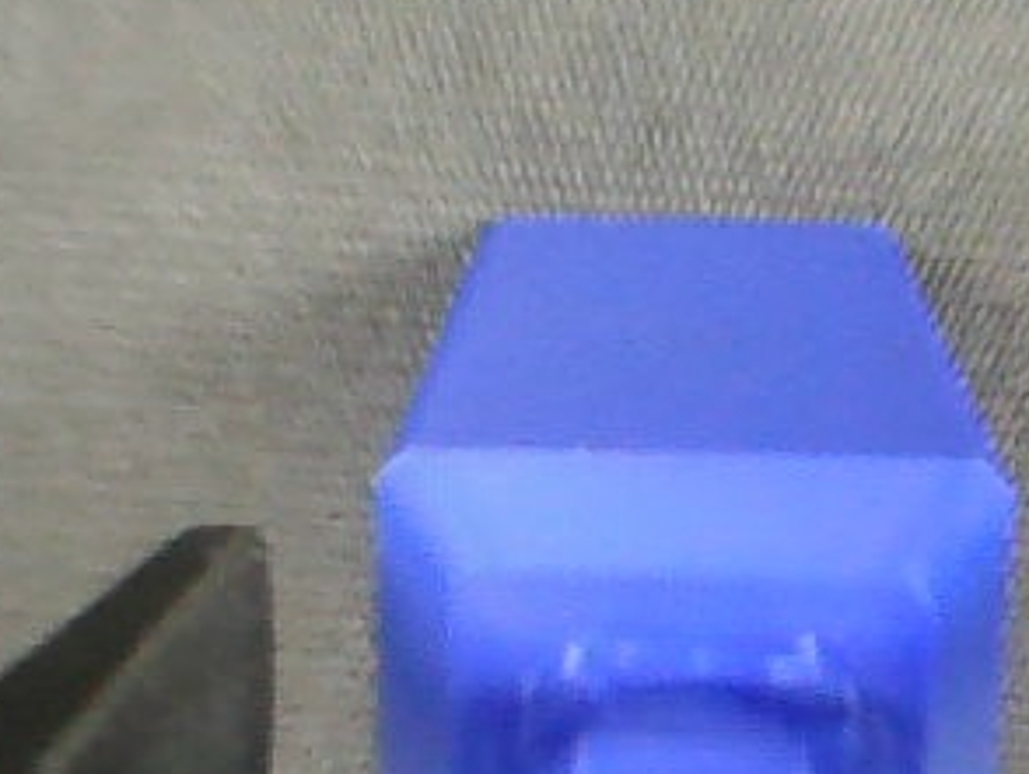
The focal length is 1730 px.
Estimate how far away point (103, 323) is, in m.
0.197
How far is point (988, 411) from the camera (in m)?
0.204
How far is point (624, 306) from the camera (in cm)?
15.3
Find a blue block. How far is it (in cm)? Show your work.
Location: (698, 502)
Edges: (383, 632), (1002, 645)
Size in pixels = √((1002 − 383)² + (645 − 632)²) = 619 px
True size ≈ 4.5 cm
Depth = focal length × true size ÷ size in pixels = 1730 × 4.5 ÷ 619 = 12.6 cm
